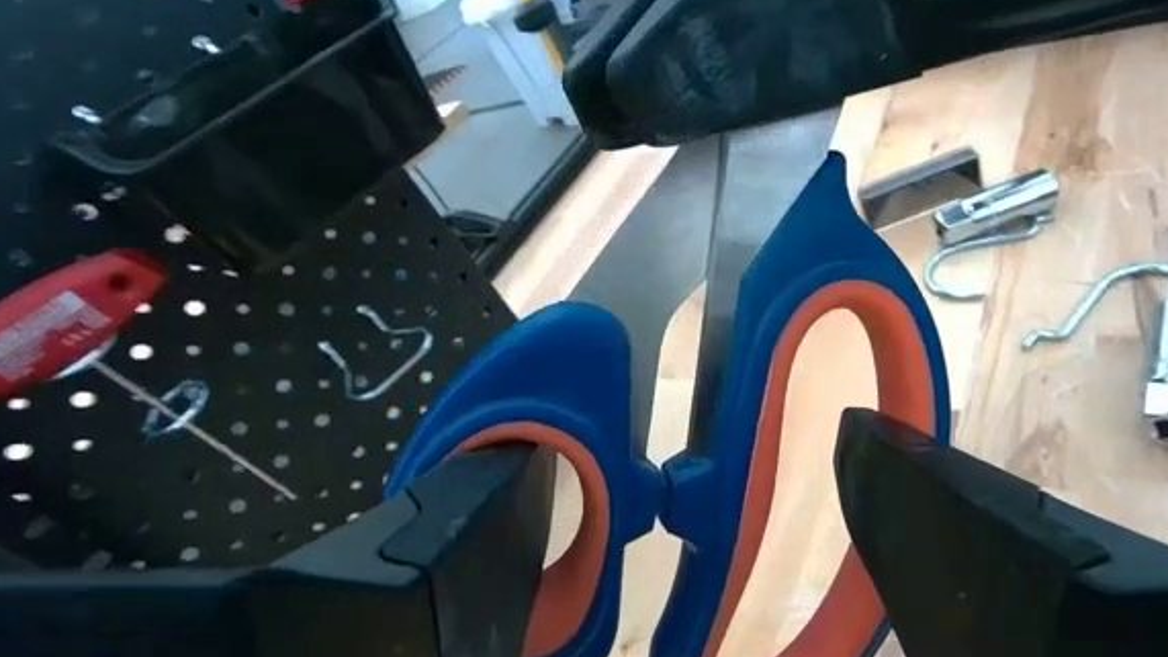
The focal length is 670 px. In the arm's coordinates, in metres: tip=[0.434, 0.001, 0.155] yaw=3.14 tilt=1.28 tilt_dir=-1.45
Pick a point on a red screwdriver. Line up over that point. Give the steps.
Red screwdriver: pixel (62, 322)
Going straight down, the gripper lands at: (710, 443)
Offset right in the image ≈ -0.201 m
Offset up in the image ≈ 0.093 m
Image right, in the arm's axes = (cos(yaw), sin(yaw)) = (cos(3.14), sin(3.14)) = (-1.000, 0.002)
Image up, in the arm's axes = (-sin(yaw), cos(yaw)) = (-0.002, -1.000)
Move = offset right * image right + offset up * image up = -0.201 * (-1.000, 0.002) + 0.093 * (-0.002, -1.000) = (0.201, -0.093) m
Goal = tip + move = (0.434, 0.001) + (0.201, -0.093) = (0.635, -0.092) m
Length of the move = sqrt(0.201^2 + (-0.093)^2) = 0.221 m
Lined up before the move (within 0.02 m)? 0.221 >= 0.02, so no
